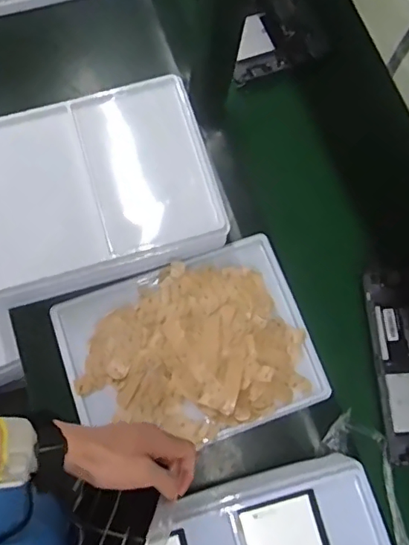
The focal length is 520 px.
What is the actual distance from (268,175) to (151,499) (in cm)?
49.8

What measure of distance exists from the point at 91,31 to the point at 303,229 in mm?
512

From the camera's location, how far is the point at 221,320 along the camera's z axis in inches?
28.17

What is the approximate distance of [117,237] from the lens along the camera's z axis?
0.715 meters

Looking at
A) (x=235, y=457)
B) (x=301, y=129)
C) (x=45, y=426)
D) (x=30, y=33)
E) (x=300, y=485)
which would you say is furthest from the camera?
(x=30, y=33)

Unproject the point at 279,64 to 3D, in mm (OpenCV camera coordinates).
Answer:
(122, -339, 833)

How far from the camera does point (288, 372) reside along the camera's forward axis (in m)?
0.722

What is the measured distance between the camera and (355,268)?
0.764 m

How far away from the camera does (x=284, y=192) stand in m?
0.800

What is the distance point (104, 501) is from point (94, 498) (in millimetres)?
12

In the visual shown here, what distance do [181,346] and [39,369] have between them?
0.198 m

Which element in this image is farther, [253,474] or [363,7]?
[253,474]

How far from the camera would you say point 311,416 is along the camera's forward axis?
719 mm

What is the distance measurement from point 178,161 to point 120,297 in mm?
218

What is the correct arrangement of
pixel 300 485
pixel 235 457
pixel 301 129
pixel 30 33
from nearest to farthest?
pixel 300 485 → pixel 235 457 → pixel 301 129 → pixel 30 33

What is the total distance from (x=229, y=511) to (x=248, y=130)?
0.544 meters

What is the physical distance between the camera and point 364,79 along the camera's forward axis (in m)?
0.739

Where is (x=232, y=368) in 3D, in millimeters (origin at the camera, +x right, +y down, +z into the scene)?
(37, 128, 702)

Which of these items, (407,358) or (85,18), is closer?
(407,358)

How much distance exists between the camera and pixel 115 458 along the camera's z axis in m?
0.465

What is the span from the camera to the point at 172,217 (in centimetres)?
78.1

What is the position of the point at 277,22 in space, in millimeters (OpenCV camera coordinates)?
(122, -420, 855)

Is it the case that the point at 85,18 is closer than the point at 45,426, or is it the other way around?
the point at 45,426
